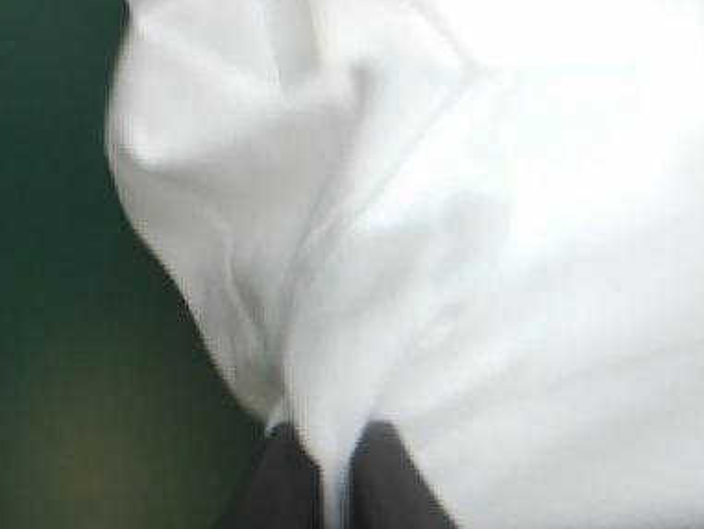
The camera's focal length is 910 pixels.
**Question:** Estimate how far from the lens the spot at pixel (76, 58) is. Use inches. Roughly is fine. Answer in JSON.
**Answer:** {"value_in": 11}

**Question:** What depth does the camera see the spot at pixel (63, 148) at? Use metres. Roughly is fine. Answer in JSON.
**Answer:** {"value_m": 0.27}

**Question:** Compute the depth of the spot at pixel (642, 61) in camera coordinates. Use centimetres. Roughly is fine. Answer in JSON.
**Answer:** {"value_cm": 22}

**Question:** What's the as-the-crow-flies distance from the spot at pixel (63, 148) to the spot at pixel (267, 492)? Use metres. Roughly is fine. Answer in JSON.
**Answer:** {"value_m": 0.20}

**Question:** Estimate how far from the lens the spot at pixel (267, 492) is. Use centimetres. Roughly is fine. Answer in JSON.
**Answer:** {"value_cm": 10}

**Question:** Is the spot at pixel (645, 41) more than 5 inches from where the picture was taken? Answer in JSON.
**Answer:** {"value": true}

